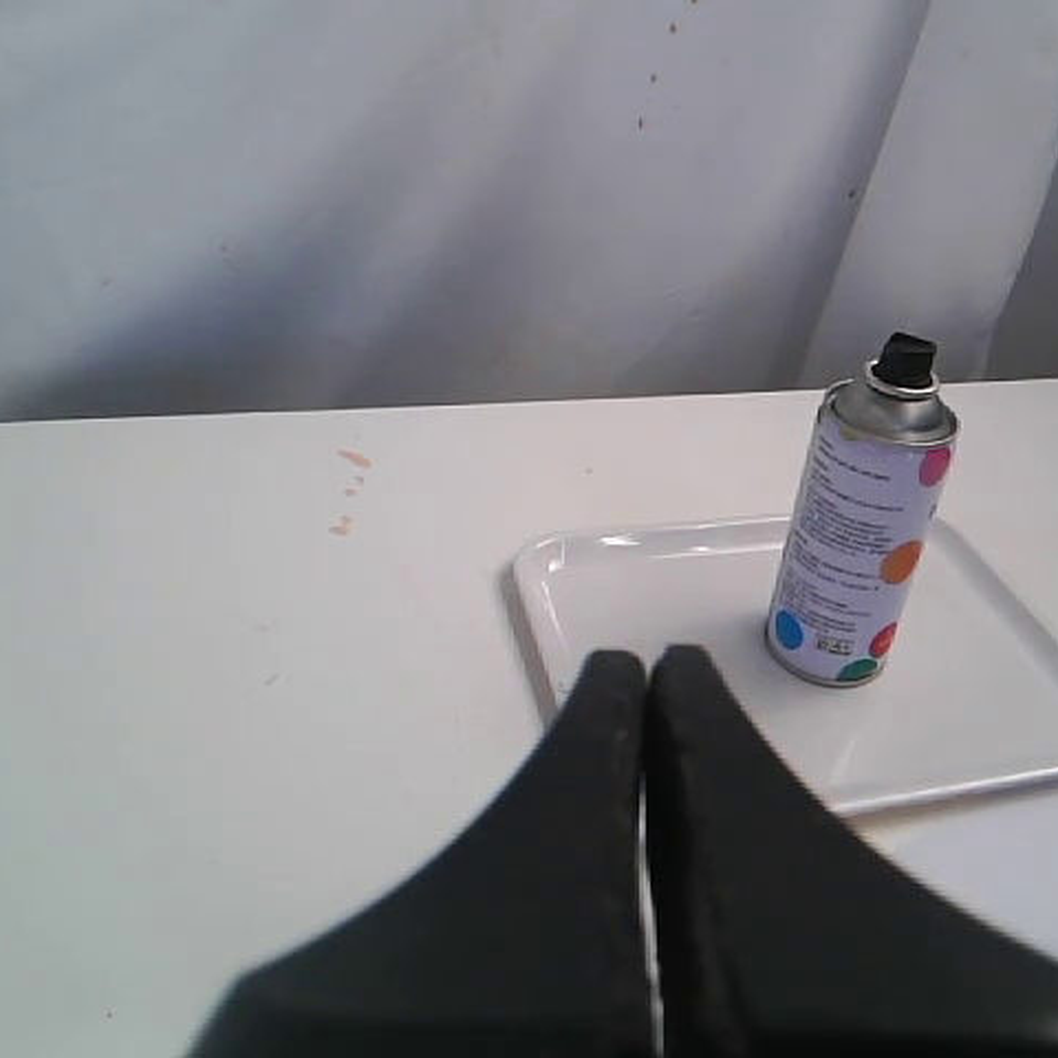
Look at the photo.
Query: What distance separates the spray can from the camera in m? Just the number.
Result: 0.487
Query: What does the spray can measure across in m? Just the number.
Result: 0.061
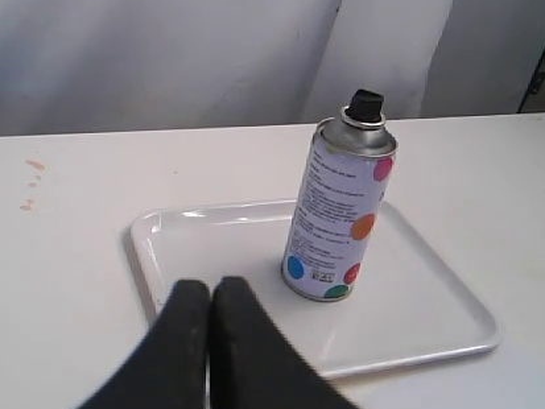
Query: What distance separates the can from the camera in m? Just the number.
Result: 0.486
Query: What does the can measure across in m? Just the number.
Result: 0.061
